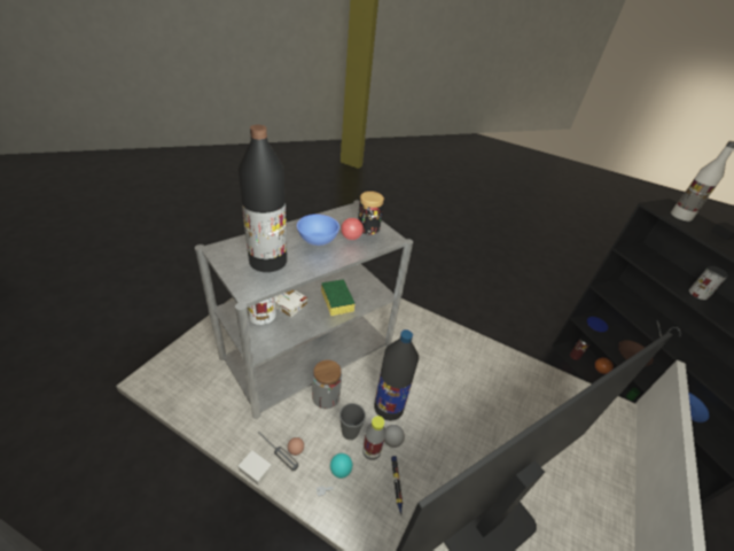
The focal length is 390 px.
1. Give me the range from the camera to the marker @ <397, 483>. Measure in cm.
Seen from the camera, the marker @ <397, 483> lies at a depth of 95 cm.
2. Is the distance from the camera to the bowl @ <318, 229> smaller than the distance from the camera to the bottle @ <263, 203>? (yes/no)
No.
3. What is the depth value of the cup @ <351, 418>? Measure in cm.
The estimated depth of the cup @ <351, 418> from the camera is 106 cm.
